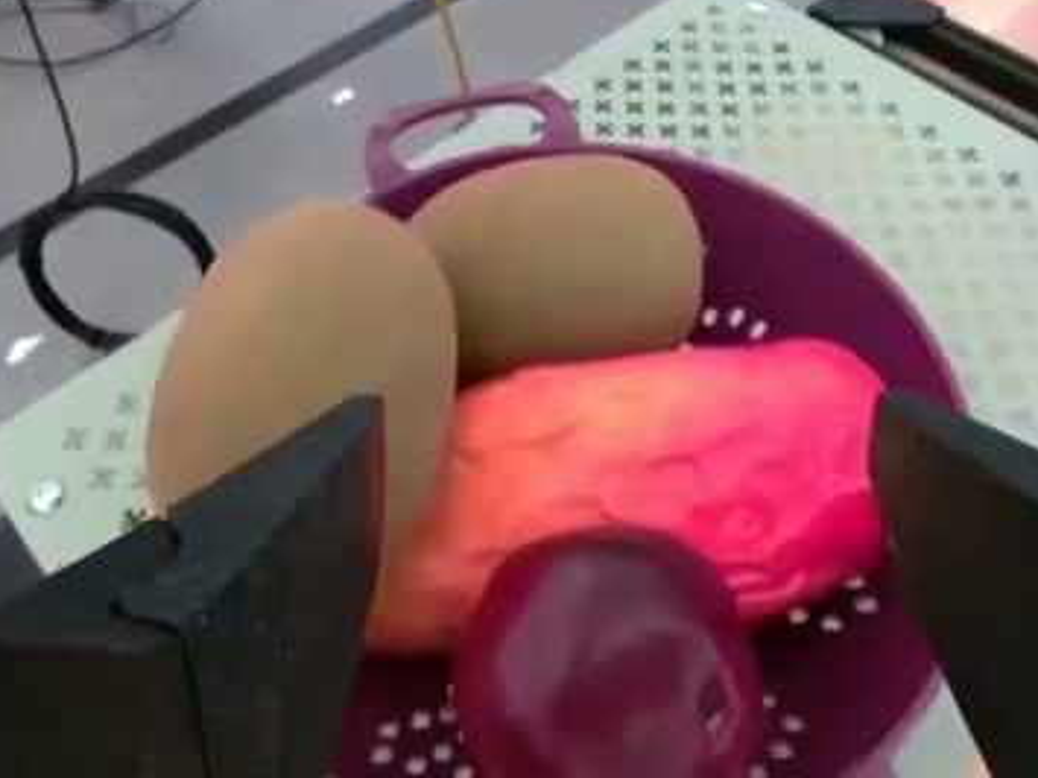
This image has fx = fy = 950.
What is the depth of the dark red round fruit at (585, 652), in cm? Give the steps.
Real span: about 4.2 cm
Opposite edges: (457, 652), (749, 652)
Apparent span = 749 - 457 = 292 px
Distance from the camera = focal length * real span / apparent span = 950 * 4.2 / 292 = 13.7 cm
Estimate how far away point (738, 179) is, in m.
0.219
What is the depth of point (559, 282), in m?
0.191
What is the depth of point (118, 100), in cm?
183.0
